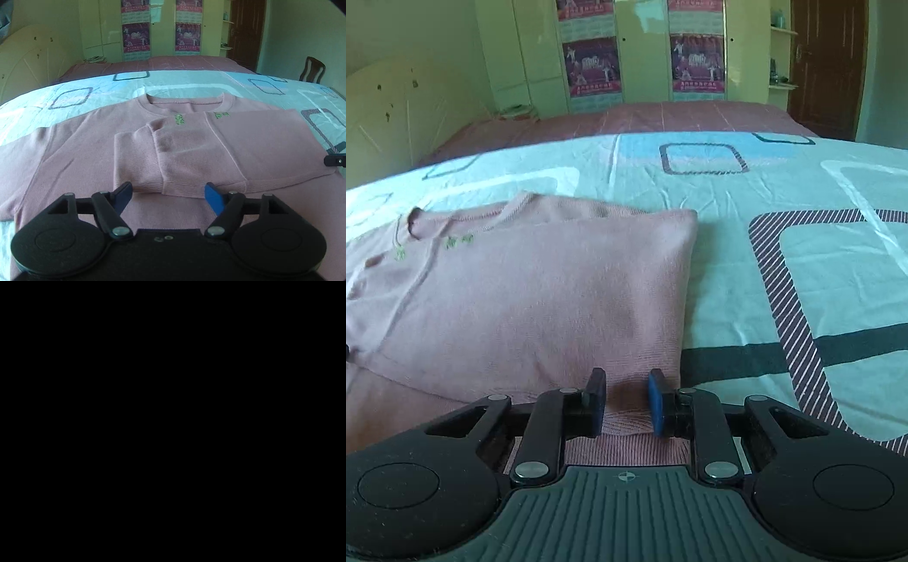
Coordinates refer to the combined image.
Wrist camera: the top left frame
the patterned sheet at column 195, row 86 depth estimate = 370 millimeters
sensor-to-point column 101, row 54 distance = 1864 millimeters
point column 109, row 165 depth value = 184 millimeters
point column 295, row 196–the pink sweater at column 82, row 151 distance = 288 millimeters
